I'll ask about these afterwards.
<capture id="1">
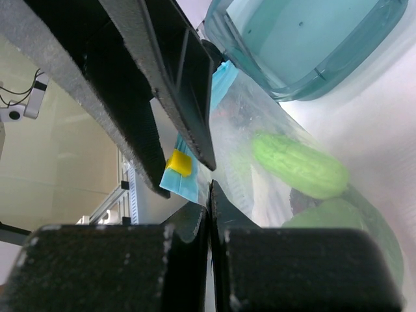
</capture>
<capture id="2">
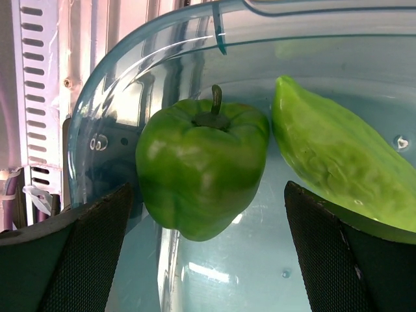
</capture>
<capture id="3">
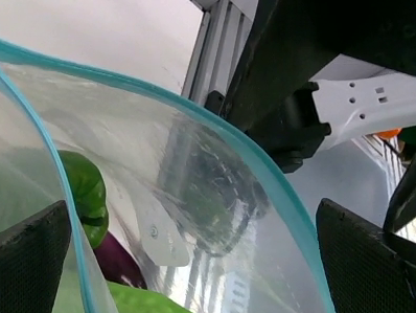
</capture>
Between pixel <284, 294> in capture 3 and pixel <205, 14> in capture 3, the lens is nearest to pixel <284, 294> in capture 3.
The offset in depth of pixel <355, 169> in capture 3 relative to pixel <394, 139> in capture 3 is -202 millimetres.
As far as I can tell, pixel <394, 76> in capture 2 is 160 millimetres from the camera.
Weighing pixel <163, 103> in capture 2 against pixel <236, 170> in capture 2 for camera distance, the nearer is pixel <236, 170> in capture 2.
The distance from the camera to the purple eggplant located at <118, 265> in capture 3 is 320 millimetres.
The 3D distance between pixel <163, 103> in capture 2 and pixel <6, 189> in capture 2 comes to 186 millimetres.
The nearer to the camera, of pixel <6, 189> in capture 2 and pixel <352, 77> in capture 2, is pixel <352, 77> in capture 2.
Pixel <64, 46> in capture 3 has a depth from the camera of 414 millimetres.
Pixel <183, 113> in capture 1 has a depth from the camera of 115 millimetres.
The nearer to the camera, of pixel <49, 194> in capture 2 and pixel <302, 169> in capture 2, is pixel <302, 169> in capture 2.
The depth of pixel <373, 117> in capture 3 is 399 millimetres.
